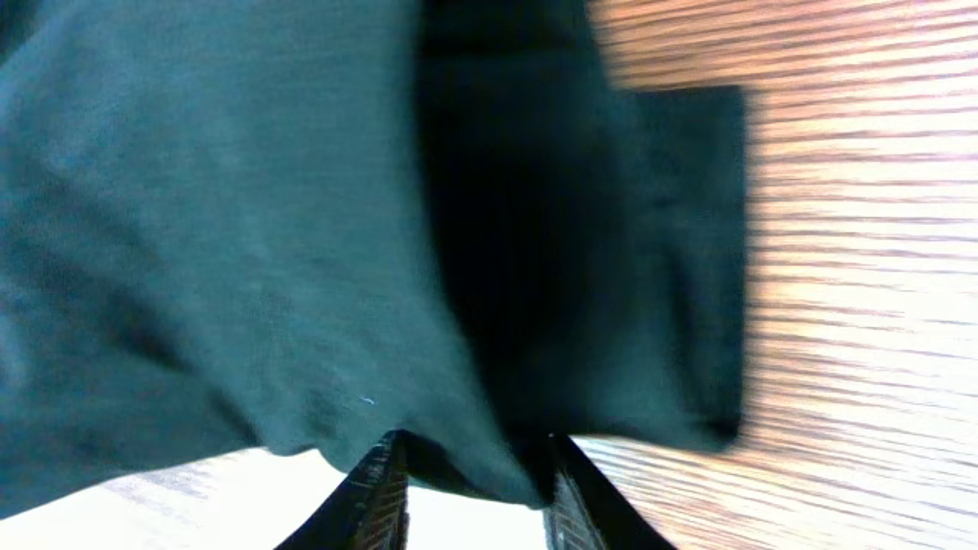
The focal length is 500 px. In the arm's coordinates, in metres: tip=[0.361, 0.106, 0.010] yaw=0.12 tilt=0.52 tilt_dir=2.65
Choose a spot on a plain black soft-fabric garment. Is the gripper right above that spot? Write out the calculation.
Plain black soft-fabric garment: pixel (460, 268)
Spot straight below the gripper: (516, 421)
Gap right in the picture ≈ -0.012 m
Gap up in the picture ≈ 0.034 m
Picture right, in the arm's axes = (cos(yaw), sin(yaw)) = (cos(0.12), sin(0.12)) = (0.993, 0.120)
Picture up, in the arm's axes = (-sin(yaw), cos(yaw)) = (-0.120, 0.993)
Move = gap right * picture right + gap up * picture up = -0.012 * (0.993, 0.120) + 0.034 * (-0.120, 0.993) = (-0.016, 0.032) m
Goal = tip + move = (0.361, 0.106) + (-0.016, 0.032) = (0.345, 0.138) m
Distance to move = sqrt((-0.016)^2 + 0.032^2) = 0.036 m
Lined up (within 0.02 m)? 0.036 >= 0.02, so no
